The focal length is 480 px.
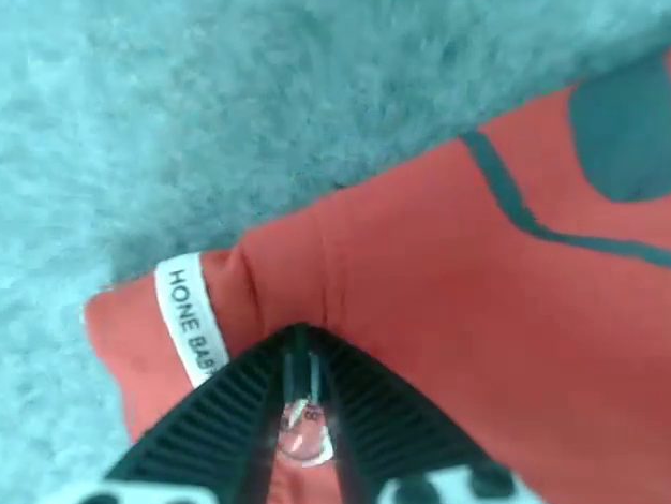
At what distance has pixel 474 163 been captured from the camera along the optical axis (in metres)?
0.110

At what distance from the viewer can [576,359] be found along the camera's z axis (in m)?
0.119

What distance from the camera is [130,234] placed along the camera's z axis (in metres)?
0.121

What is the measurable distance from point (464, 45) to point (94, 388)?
12.8 cm

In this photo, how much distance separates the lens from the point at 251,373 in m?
0.108

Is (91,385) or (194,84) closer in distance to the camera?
(194,84)

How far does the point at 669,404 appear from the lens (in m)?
0.119

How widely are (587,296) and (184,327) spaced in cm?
9.6

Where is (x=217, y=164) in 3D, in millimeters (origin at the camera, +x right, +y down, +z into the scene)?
(-28, -21, 116)

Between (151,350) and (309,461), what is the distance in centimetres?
4.9

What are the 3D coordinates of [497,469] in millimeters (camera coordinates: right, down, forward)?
(26, 35, 79)

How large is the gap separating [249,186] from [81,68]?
4.6cm

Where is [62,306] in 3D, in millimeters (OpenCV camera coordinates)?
(-71, 14, 127)

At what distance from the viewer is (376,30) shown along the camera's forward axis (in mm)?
108

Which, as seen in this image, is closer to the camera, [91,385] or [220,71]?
[220,71]

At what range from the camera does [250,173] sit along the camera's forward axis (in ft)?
0.382

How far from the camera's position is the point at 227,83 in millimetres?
112

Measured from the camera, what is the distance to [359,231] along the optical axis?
4.47 inches

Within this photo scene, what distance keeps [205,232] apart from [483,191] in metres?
0.068

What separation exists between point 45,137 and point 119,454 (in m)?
0.088
